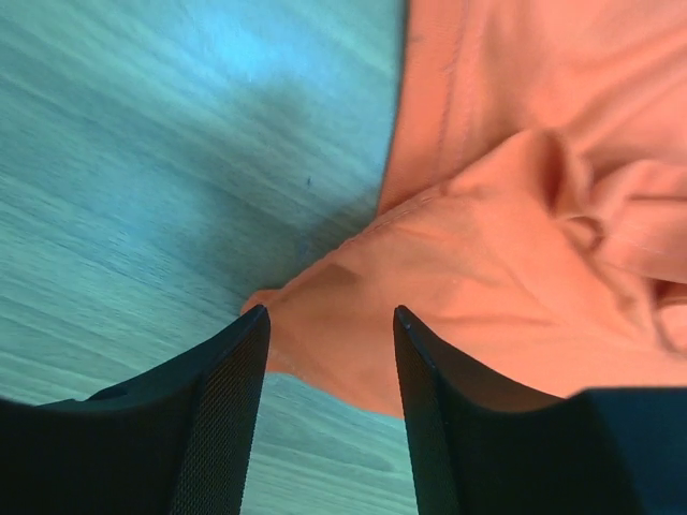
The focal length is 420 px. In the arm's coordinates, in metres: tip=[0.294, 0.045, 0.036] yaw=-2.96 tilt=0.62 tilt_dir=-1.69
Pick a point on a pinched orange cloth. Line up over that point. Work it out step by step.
Pinched orange cloth: pixel (528, 233)
Spot straight below the gripper: (321, 288)
Offset right in the picture ≈ 0.088 m
Offset up in the picture ≈ 0.019 m
Picture right, in the arm's axes = (cos(yaw), sin(yaw)) = (cos(-2.96), sin(-2.96)) = (-0.984, -0.181)
Picture up, in the arm's axes = (-sin(yaw), cos(yaw)) = (0.181, -0.984)
Move = offset right · picture right + offset up · picture up = 0.088 · (-0.984, -0.181) + 0.019 · (0.181, -0.984) = (-0.083, -0.035) m
New position = tip + move = (0.294, 0.045) + (-0.083, -0.035) = (0.211, 0.010) m
Length of the move = √((-0.083)² + (-0.035)²) = 0.090 m
Lined up before the move (within 0.02 m)? 0.090 ≥ 0.02, so no
